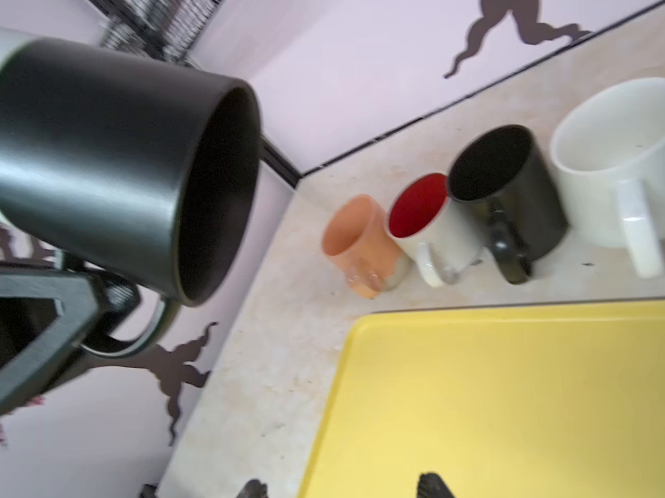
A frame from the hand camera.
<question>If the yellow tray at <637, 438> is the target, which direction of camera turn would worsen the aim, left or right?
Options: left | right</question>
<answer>left</answer>
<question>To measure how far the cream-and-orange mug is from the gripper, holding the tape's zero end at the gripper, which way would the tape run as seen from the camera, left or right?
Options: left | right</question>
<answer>right</answer>
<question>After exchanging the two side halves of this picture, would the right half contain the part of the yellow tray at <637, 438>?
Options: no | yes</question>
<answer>no</answer>
